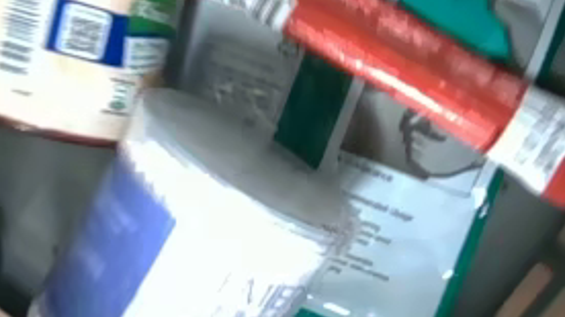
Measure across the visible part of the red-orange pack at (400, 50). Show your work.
Actual size ~ 2.8 cm
Edges: (379, 87), (419, 18)
Size in the image = sqrt((419 - 379)**2 + (87 - 18)**2) = 80 px
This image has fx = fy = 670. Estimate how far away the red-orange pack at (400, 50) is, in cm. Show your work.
Distance from the camera = focal length * actual size / size in the image = 670 * 2.8 / 80 = 23.4 cm
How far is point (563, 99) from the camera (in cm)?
23.0
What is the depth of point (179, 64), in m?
0.250
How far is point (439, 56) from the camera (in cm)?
22.9
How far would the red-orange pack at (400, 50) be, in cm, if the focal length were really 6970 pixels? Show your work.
Distance from the camera = focal length * actual size / size in the image = 6970 * 2.8 / 80 = 243.9 cm
